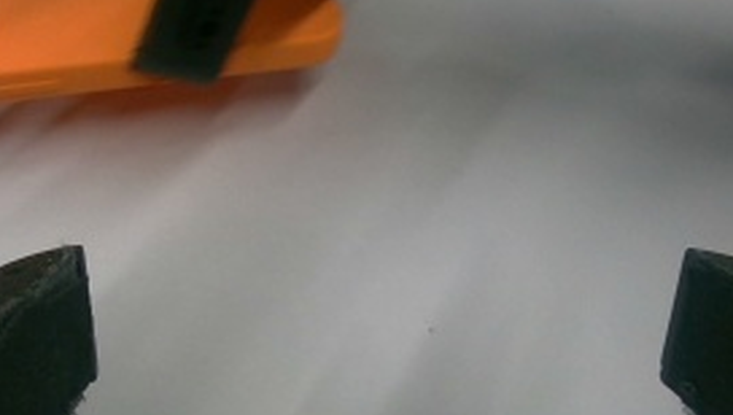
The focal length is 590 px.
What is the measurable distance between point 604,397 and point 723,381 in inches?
3.56

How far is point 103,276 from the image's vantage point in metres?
0.167

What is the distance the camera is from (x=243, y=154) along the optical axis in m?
0.202

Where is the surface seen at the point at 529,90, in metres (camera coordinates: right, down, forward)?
(0.065, -0.047, 0.243)

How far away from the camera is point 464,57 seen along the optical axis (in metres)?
0.250

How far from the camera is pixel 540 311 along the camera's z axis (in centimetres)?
18.0

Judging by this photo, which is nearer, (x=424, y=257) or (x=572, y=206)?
(x=424, y=257)

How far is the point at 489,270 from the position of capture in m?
0.186

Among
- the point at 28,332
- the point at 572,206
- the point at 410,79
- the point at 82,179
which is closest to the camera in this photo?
the point at 28,332

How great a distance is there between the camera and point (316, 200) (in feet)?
0.638

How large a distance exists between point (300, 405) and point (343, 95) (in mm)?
121

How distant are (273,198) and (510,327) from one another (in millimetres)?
85

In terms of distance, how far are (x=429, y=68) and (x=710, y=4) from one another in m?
0.157

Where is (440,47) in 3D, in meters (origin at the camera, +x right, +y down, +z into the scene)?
(0.031, -0.068, 0.253)

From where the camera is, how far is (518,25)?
26.8 cm

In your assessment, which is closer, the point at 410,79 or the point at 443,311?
the point at 443,311

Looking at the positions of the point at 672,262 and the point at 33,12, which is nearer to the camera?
the point at 33,12

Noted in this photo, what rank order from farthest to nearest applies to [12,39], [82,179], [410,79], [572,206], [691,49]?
[691,49]
[410,79]
[572,206]
[82,179]
[12,39]

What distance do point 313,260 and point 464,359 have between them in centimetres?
5.3

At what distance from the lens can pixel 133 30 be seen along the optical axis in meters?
0.173

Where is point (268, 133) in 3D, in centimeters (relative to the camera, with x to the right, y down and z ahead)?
(-3.6, -2.7, 21.0)

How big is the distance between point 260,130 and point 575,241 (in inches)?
4.52

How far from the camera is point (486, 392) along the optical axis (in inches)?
6.37
